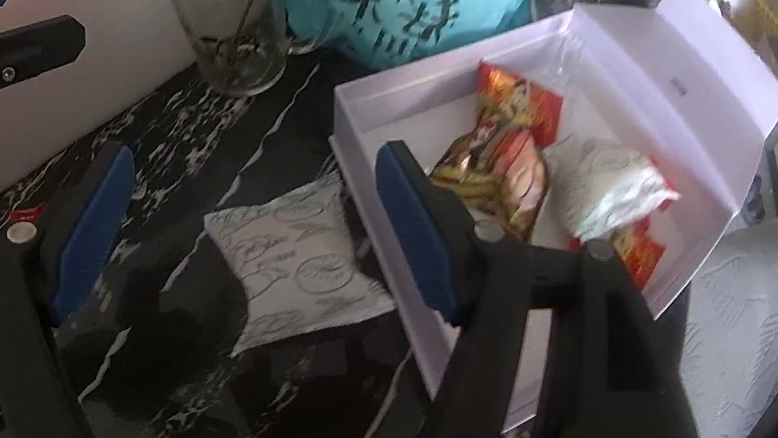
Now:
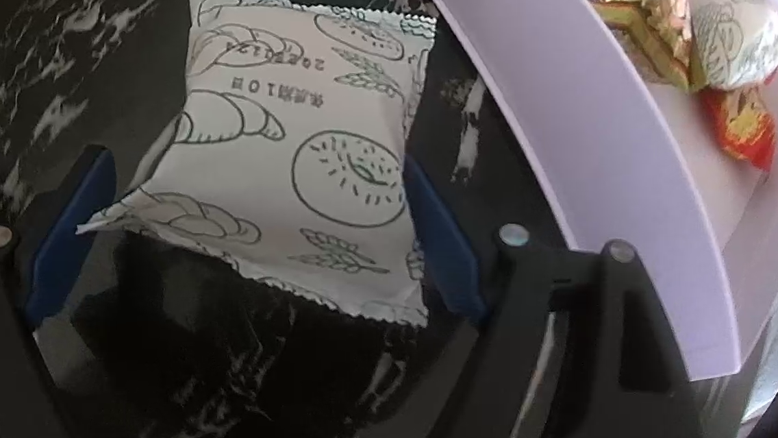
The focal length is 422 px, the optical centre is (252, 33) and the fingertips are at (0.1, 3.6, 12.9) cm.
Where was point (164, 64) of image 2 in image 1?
[183, 224]
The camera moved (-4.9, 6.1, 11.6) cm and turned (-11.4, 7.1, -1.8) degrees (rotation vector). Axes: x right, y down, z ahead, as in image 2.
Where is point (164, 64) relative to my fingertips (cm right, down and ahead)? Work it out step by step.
Match in image 1: (183, 224)
Lens distortion: too large to triangulate
Depth by eye ≈ 15.6 cm
Right of the camera = (x − centre x) × depth / focal length = (164 − 252) × 15.6 / 422 = -3.3 cm
Down from the camera = (y − centre y) × depth / focal length = (64 − 33) × 15.6 / 422 = 1.1 cm
From the fingertips = (right, down, depth) − fingertips = (-3.3, 1.1, 15.6) − (0.1, 3.6, 12.9) = (-3.4, -2.5, 2.7) cm
Between the fingers? no
